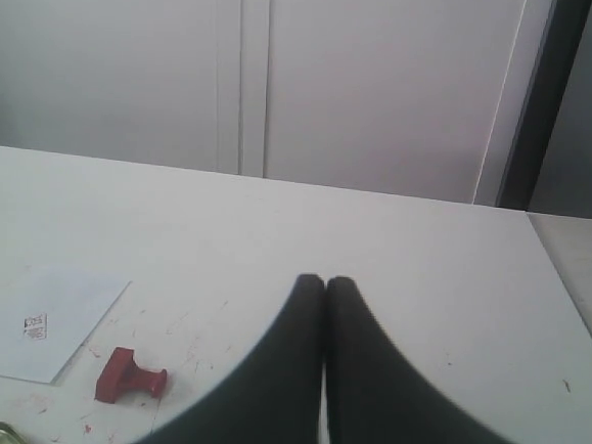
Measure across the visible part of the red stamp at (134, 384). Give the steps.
Physical size ≈ 5.3 cm
Endpoints: (103, 368), (157, 397)
Size in pixels = √((157 − 103)² + (397 − 368)²) = 61 px
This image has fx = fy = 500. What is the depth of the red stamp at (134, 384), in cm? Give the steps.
Distance from the camera = focal length × physical size ÷ size in pixels = 500 × 5.3 ÷ 61 = 43.4 cm
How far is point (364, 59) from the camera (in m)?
1.088
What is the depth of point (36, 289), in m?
0.563
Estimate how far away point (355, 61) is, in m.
1.092
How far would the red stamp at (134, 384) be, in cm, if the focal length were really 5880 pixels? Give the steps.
Distance from the camera = focal length × physical size ÷ size in pixels = 5880 × 5.3 ÷ 61 = 510.9 cm
